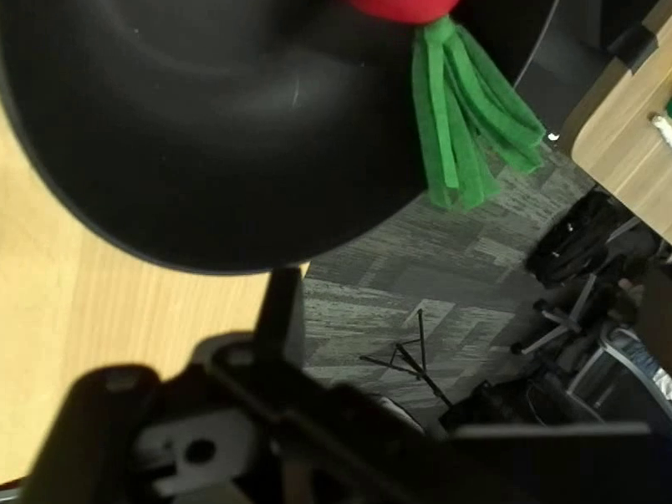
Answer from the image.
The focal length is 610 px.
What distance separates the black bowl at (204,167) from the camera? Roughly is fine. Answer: I'd say 0.2 m.
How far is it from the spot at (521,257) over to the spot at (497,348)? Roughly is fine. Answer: ~0.8 m
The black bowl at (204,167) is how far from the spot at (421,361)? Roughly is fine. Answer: The distance is about 2.7 m.
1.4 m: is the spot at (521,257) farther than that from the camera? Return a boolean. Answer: True
